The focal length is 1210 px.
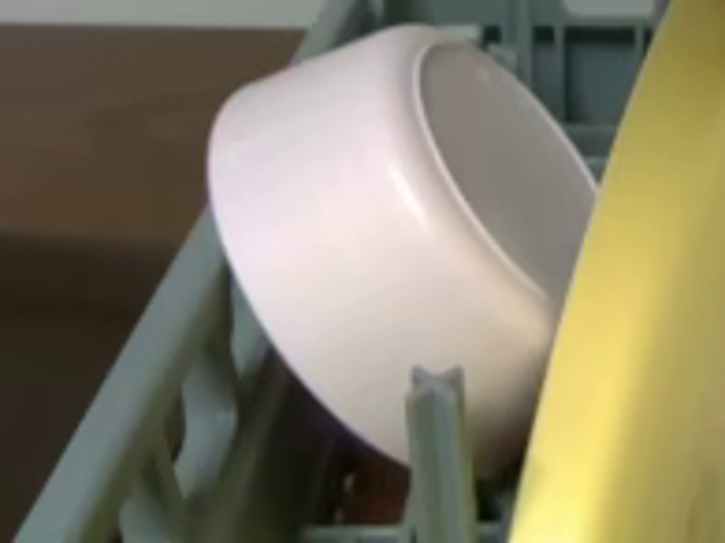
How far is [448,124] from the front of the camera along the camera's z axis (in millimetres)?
285

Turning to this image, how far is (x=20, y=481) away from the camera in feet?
1.235

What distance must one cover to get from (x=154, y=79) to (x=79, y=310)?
7.65 inches

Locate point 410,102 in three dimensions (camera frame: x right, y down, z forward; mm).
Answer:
(12, -39, 280)

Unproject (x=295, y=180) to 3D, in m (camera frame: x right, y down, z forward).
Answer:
(-0.013, -0.020, 0.278)

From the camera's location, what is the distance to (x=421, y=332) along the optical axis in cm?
27.1

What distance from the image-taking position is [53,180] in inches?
20.90

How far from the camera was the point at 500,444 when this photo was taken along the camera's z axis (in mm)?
287

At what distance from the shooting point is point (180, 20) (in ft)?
2.162

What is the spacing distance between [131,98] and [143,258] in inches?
6.25

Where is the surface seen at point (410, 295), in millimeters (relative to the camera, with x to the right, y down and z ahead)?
(12, 5, 269)

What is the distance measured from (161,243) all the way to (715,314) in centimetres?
29.5

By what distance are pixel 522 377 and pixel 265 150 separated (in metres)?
0.078

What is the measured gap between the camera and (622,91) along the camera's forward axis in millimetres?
480

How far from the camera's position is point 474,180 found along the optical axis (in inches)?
11.04

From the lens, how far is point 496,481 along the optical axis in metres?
0.309

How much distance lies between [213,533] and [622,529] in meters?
0.084
